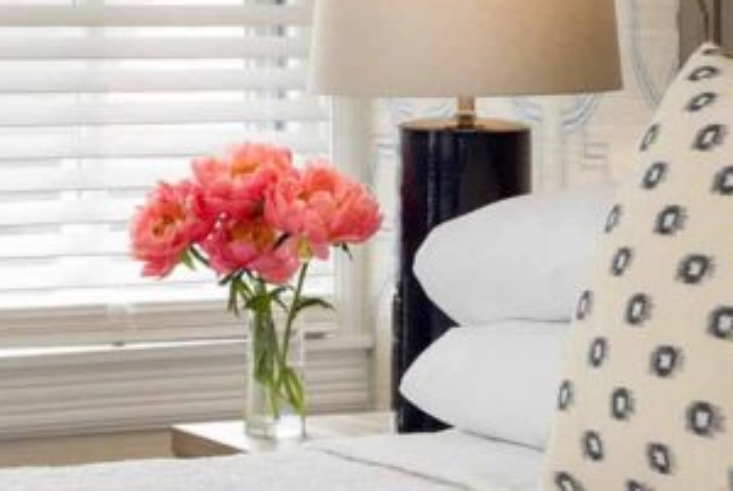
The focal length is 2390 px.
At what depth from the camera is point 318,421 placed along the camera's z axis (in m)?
3.38

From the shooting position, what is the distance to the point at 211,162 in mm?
3119

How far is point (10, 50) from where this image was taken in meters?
3.90

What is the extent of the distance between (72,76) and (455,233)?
1.26m

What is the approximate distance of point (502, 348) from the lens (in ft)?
8.71

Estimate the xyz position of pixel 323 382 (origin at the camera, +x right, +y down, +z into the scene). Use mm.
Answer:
(-74, 237, 4153)

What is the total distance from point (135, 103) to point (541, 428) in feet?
5.32

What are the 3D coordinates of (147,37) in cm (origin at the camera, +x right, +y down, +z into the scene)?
(-36, -35, 399)

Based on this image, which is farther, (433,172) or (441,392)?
(433,172)

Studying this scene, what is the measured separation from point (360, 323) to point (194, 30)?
591mm

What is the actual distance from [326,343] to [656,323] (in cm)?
203

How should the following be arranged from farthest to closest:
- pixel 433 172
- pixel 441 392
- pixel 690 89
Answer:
pixel 433 172
pixel 441 392
pixel 690 89

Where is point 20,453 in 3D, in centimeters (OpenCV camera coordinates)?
(-57, 34, 397)

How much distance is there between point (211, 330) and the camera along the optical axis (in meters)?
4.08

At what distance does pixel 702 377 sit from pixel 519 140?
126 cm

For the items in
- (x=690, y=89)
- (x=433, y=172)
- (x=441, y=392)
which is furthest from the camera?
(x=433, y=172)

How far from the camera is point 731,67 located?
7.66ft

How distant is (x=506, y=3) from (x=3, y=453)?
4.31 ft

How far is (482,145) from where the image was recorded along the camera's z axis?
3.27 meters

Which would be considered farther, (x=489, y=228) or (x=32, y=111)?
(x=32, y=111)

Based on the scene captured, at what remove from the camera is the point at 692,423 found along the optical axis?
2086 mm

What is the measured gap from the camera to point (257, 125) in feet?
13.4
